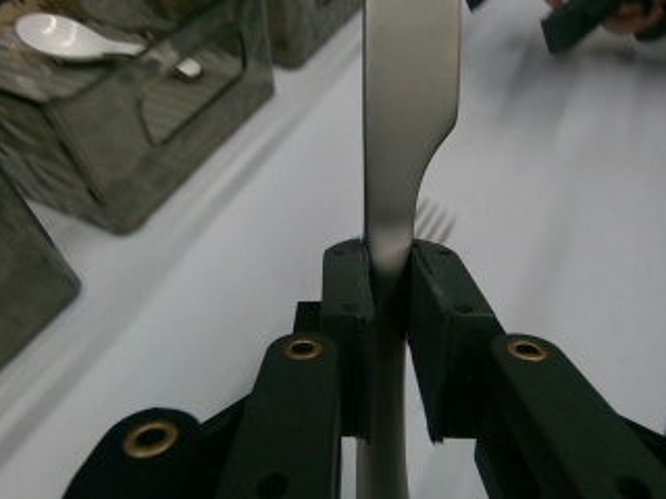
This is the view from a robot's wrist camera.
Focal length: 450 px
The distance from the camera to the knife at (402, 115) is 3.8 inches.
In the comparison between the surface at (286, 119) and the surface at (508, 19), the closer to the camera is the surface at (286, 119).
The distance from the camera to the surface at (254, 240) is 9.0 inches.
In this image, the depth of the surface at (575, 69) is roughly 12.9 inches.
